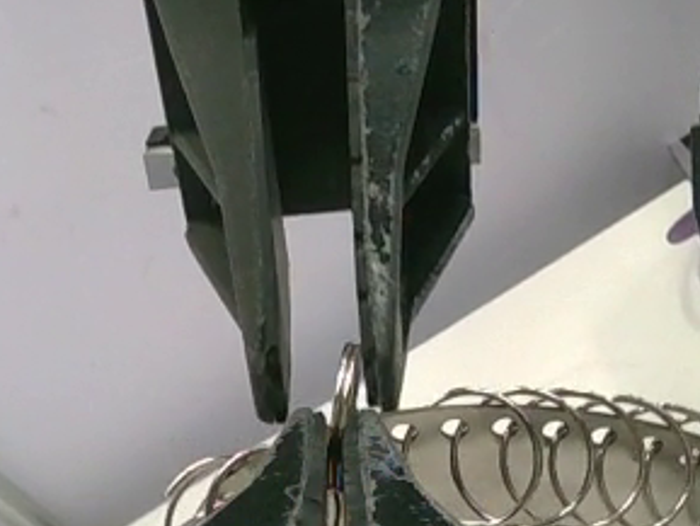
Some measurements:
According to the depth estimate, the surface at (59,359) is 34.3 inches from the camera.
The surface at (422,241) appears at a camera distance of 7.9 inches.
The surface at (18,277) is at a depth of 32.6 inches.
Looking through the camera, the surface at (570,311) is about 26.7 inches away.
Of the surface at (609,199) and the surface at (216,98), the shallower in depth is the surface at (216,98).
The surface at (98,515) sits 38.2 inches from the camera.
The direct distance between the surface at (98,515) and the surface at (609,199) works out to 23.5 inches.
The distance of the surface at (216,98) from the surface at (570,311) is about 21.3 inches.
